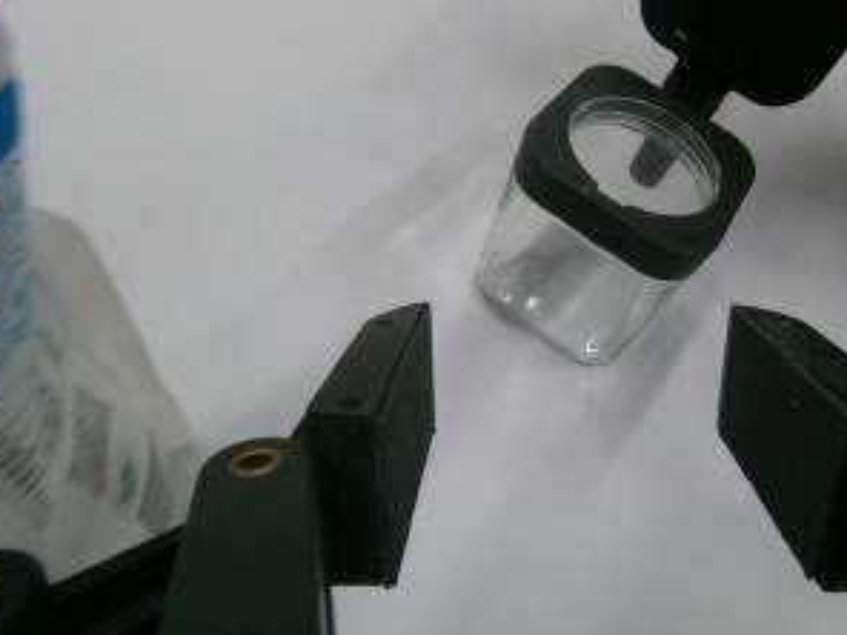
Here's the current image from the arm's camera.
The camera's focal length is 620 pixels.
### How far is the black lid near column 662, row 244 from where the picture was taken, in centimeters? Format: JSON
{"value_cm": 19.2}

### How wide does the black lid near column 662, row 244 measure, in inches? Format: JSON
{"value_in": 2.8}

